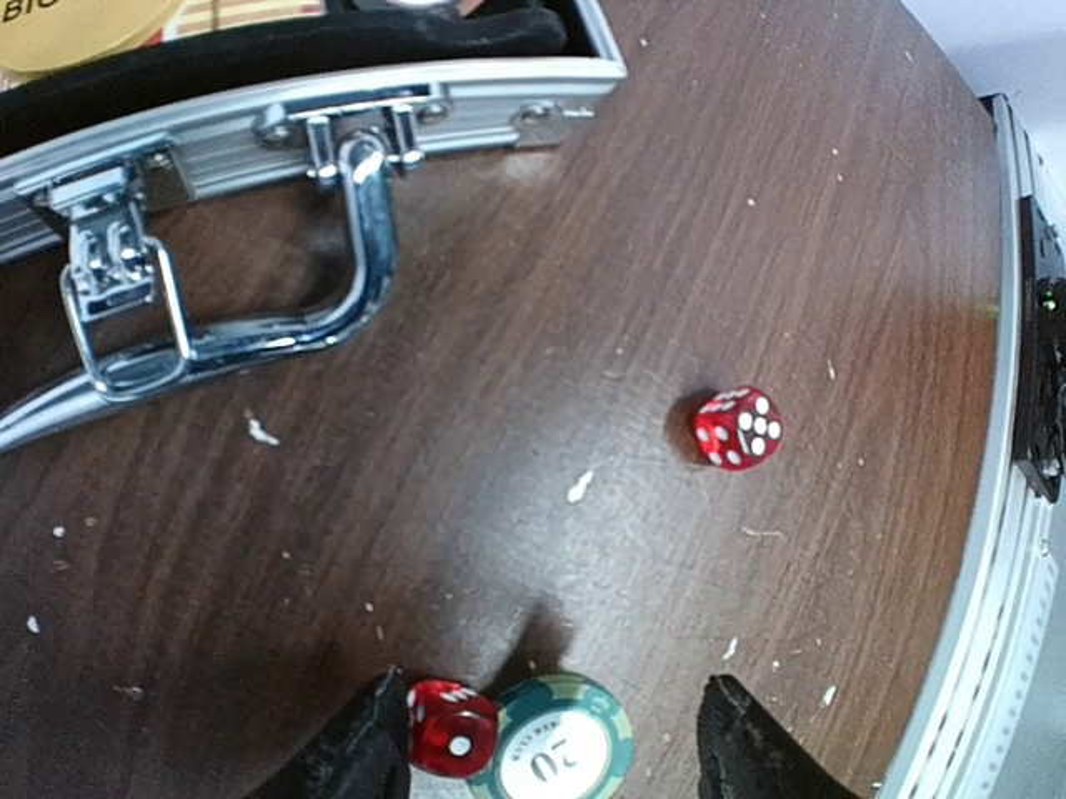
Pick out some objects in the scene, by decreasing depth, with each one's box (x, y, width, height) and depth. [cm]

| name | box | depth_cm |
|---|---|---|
| red die | [693, 386, 90, 85] | 12.4 |
| green poker chip | [468, 674, 165, 125] | 10.6 |
| red die | [408, 679, 90, 100] | 9.4 |

